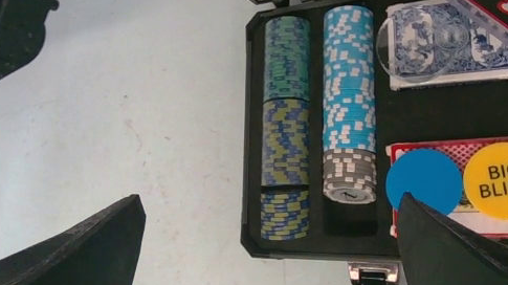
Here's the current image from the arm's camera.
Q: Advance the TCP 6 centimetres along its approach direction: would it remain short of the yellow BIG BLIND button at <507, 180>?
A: Yes
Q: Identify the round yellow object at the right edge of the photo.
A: It is a big blind button used in poker.
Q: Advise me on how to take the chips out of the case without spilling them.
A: Grip a short section of a row firmly from both ends and lift it straight up so the chips stay pressed together.
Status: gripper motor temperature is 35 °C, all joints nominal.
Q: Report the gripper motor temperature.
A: The gripper motor temperature is 35 °C.
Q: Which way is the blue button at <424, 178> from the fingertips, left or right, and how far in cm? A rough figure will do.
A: Right: 10 centimetres
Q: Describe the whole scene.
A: An open black case holding rows of green, blue and grey poker chips sits on a pale, lightly marked surface. To the right of the chips are playing cards with blue and red backs, along with a clear disc, a blue disc and a yellow disc. Dark gripper parts show at the lower corners of the view.
